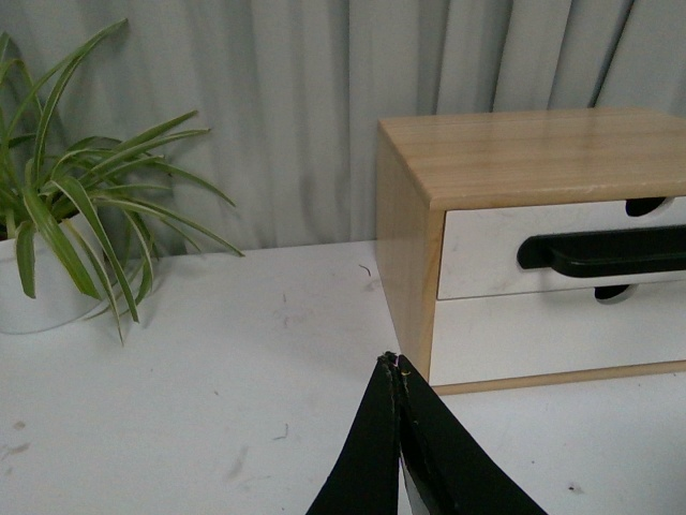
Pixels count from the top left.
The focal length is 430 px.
When the point at [449, 237] and the point at [220, 428] are compared by camera distance, the farther is the point at [220, 428].
The camera sees the point at [376, 334] at a depth of 19.9in.
The z-distance from the camera to the point at [288, 306] is 21.8in.
distance from the point at [220, 428] to the point at [449, 237] is roughly 10.6in
